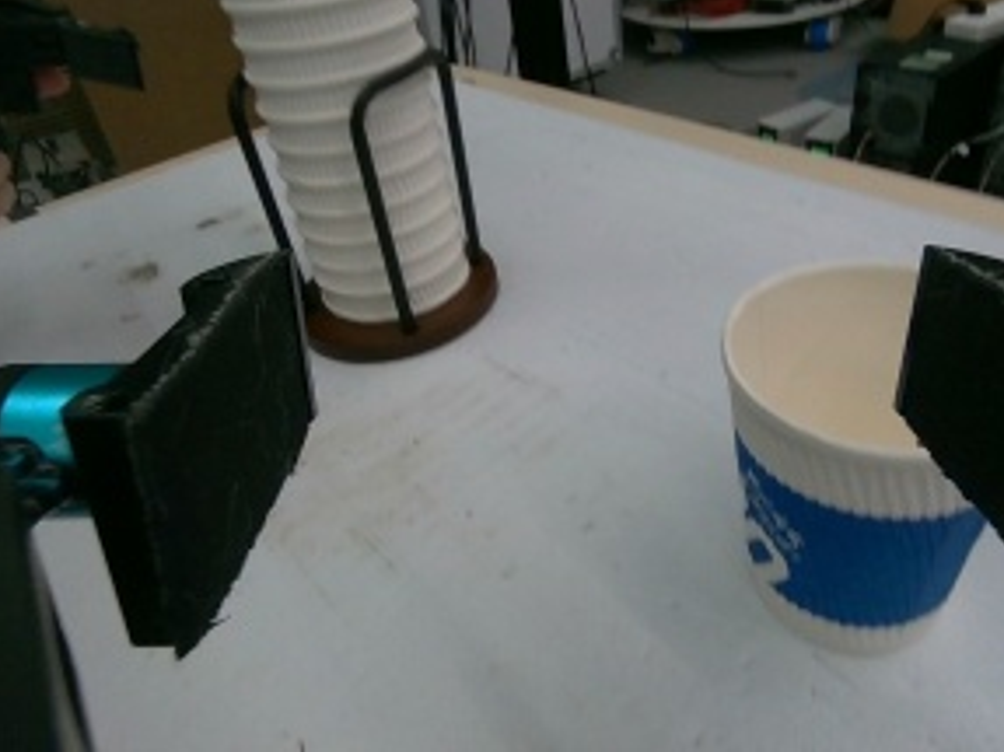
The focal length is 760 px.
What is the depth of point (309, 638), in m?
0.24
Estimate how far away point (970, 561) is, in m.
0.24
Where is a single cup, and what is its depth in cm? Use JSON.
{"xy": [834, 452], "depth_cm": 16.8}
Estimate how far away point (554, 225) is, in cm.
45.8
